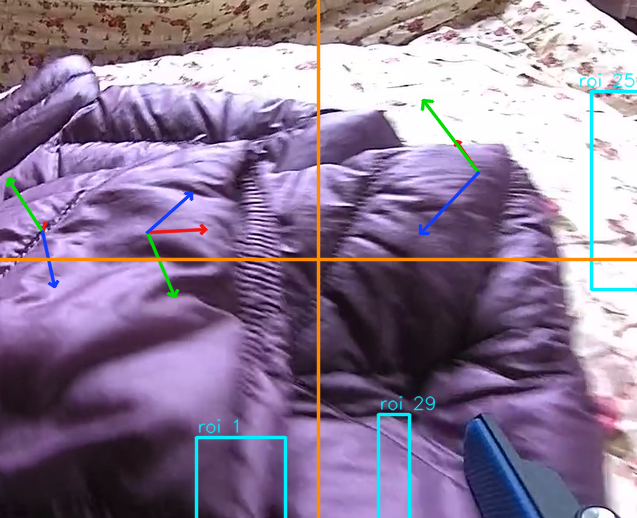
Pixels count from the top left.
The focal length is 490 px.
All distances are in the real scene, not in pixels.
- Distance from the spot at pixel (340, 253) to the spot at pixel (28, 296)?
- About 8.2 cm, straight-line.
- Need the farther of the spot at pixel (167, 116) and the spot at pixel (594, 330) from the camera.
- My answer is the spot at pixel (167, 116).
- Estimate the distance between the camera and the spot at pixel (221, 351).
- About 8.8 cm from the camera.
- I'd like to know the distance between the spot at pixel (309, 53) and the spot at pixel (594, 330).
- My estimate is 42.7 cm.
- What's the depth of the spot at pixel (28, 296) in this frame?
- About 8.3 cm.
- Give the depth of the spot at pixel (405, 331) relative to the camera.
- The depth is 13.1 cm.
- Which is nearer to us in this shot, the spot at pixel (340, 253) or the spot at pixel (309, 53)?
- The spot at pixel (340, 253) sits closer.
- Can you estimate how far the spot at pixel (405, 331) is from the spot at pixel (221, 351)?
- Around 6.0 cm, point to point.
